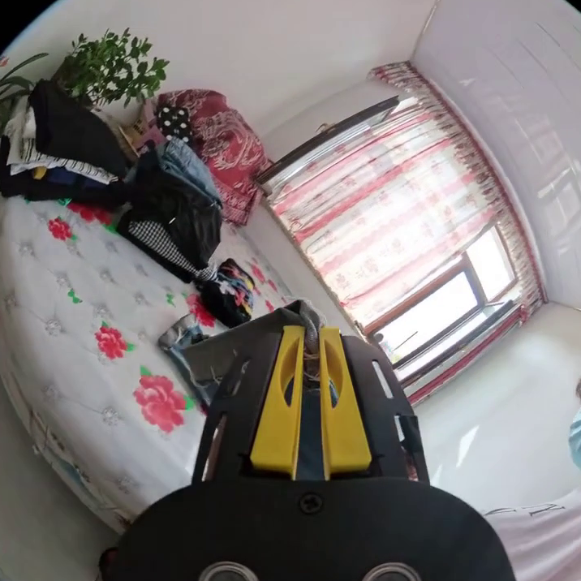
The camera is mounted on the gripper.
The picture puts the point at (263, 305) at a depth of 1.67 m.
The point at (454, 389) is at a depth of 2.16 m.
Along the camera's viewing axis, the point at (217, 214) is 1.00 m out.
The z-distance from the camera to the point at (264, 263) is 2.51 m.
